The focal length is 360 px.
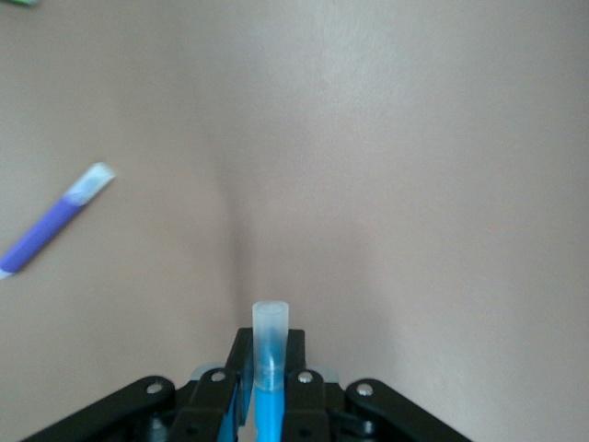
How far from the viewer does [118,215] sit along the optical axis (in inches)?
11.42

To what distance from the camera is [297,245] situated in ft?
0.903

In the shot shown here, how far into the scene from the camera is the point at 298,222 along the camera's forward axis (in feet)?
0.897

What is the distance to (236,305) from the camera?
28.5cm

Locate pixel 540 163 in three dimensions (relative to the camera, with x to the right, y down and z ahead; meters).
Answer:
(0.173, -0.042, 0.250)

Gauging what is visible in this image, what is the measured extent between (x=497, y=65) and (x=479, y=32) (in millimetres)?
26

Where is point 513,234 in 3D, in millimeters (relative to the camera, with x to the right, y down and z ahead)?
(157, 9, 256)

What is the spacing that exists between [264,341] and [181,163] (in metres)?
0.182

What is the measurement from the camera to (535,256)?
0.256m

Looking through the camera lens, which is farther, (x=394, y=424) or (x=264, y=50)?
(x=264, y=50)

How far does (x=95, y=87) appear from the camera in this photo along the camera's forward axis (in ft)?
0.926

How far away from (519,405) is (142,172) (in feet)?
1.126

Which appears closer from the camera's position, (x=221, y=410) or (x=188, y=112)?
(x=221, y=410)

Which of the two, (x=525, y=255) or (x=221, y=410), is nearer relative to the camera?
(x=221, y=410)

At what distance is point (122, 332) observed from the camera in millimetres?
300

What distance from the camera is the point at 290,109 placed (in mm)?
266

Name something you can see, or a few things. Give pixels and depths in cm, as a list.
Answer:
- blue marker (268, 355): 14.4 cm

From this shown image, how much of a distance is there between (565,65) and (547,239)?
12.1 centimetres
